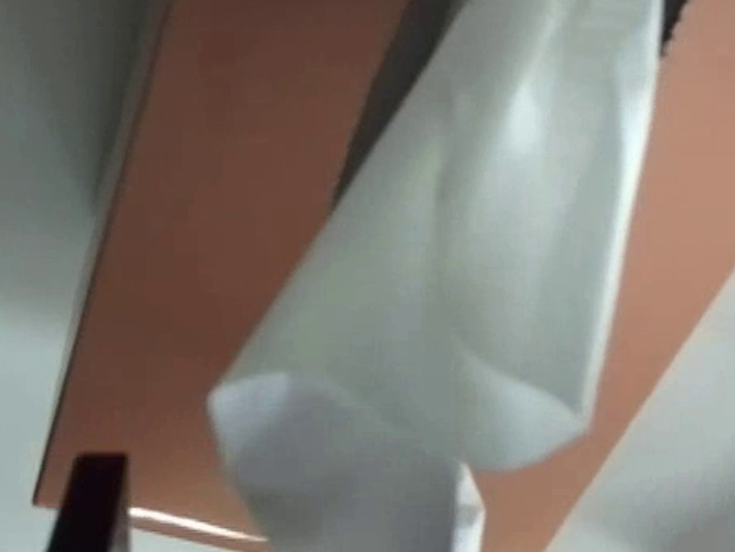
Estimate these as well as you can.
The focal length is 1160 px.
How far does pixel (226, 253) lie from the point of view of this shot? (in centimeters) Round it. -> 21 centimeters.
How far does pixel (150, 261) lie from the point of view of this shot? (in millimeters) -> 214 millimeters.
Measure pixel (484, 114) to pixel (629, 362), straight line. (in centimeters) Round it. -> 11 centimeters.
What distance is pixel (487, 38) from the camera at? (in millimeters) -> 147 millimeters.
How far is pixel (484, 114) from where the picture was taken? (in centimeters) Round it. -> 14 centimeters.
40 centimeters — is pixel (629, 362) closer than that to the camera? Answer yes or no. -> Yes.
